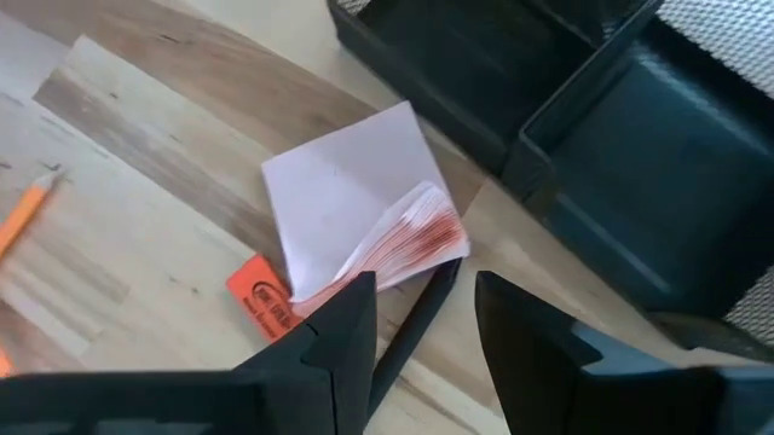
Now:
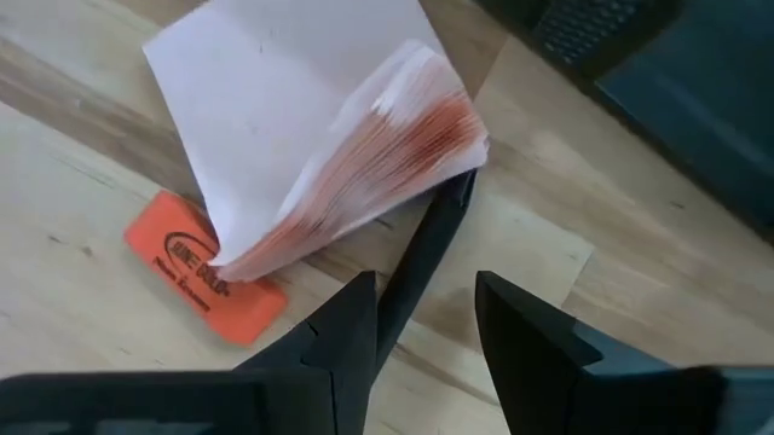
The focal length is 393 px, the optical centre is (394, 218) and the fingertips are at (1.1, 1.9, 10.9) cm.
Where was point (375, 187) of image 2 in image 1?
[399, 262]
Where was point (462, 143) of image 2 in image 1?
[453, 240]
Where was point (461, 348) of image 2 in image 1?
[446, 383]
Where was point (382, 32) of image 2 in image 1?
[411, 172]
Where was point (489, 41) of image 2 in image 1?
[474, 181]
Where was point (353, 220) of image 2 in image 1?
[383, 282]
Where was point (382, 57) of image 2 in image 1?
[410, 186]
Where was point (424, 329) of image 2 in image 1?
[420, 366]
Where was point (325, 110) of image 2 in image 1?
[373, 212]
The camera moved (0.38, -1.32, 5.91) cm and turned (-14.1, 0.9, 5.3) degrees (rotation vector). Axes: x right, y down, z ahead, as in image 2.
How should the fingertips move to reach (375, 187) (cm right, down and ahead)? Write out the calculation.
Match in image 1: (399, 262)
Lens distortion: small
With the camera's turn undone = (399, 262) rotated by (14.1, -0.9, -5.3) degrees = (392, 165)
Disparity in y = 165 - 187 = -22 px
Pixels from centre = 165 - 218 = -53 px
Depth = (focal length * move down - pixels from centre * move ahead) / disparity = (393 * (-1.32) - (-53) * 5.91) / (-22) = (-518.76 - (-313.23)) / (-22) = -205.53 / (-22) = 9.3 cm
Right of the camera = (x - centre x) * depth / focal length = (375 - 394) * 9.3 / 393 = -0.4 cm
Down from the camera = (y - centre y) * depth / focal length = (187 - 218) * 9.3 / 393 = -0.7 cm
Offset = (right, down, depth) - fingertips = (-0.4, -0.7, 9.3) - (1.1, 1.9, 10.9) = (-1.5, -2.6, -1.6) cm
If I closed now, would that point be between the fingertips? no
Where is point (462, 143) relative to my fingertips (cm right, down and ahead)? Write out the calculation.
Match in image 1: (453, 240)
Lens distortion: small
With the camera's turn undone = (453, 240) rotated by (14.1, -0.9, -5.3) degrees = (445, 137)
Disparity in x = 445 - 462 = -17 px
Pixels from centre = 445 - 394 = 51 px
Depth = (focal length * move right - pixels from centre * move ahead) / disparity = (393 * 0.38 - 51 * 5.91) / (-17) = (149.34 - 301.41) / (-17) = -152.07 / (-17) = 8.9 cm
Right of the camera = (x - centre x) * depth / focal length = (462 - 394) * 8.9 / 393 = 1.5 cm
Down from the camera = (y - centre y) * depth / focal length = (143 - 218) * 8.9 / 393 = -1.7 cm
Offset = (right, down, depth) - fingertips = (1.5, -1.7, 8.9) - (1.1, 1.9, 10.9) = (0.4, -3.6, -2.0) cm
If I closed now, would that point be between the fingertips? no
